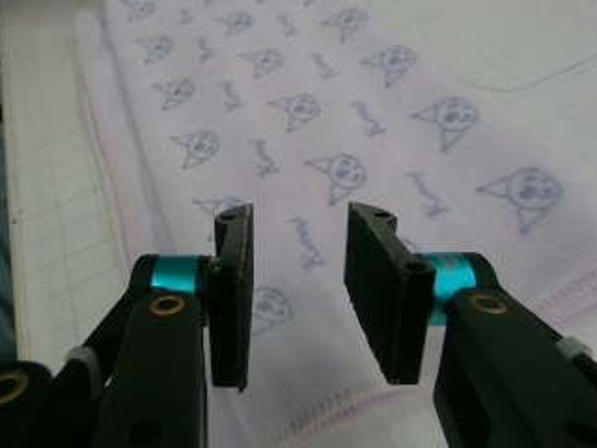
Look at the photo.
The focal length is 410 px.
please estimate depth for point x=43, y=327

18.7cm

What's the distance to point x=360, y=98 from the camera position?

24.0cm

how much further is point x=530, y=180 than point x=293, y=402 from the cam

4.0cm

